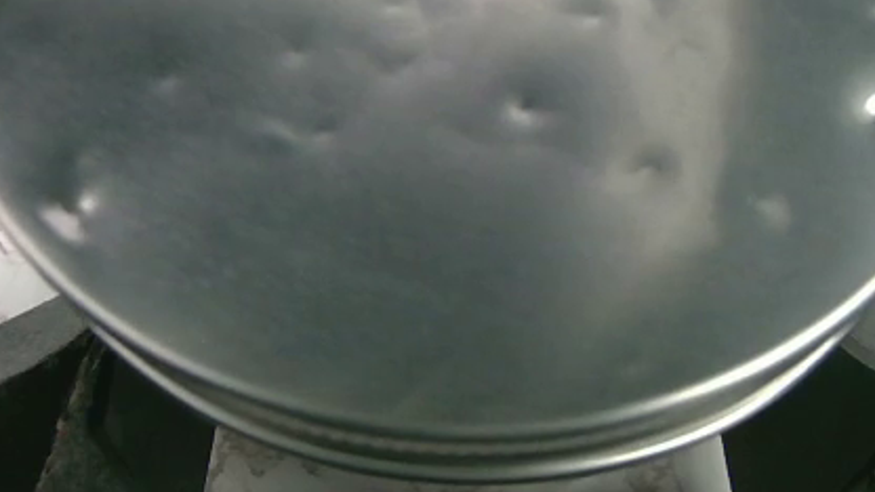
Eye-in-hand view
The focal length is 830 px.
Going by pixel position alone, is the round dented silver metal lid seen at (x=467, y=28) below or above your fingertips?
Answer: above
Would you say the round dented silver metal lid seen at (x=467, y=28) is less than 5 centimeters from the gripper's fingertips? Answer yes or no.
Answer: no
